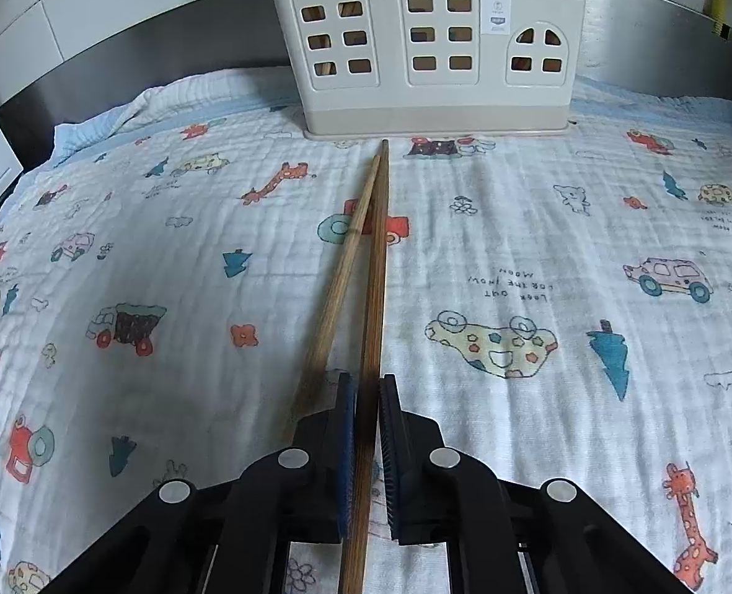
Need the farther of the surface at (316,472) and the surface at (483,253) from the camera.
The surface at (483,253)
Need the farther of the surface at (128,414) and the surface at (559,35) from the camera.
The surface at (559,35)
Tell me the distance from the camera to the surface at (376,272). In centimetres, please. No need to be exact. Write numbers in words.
Sixteen centimetres
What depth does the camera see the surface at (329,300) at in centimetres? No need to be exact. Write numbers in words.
Sixteen centimetres
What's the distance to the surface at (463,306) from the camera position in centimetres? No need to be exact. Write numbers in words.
Fifteen centimetres
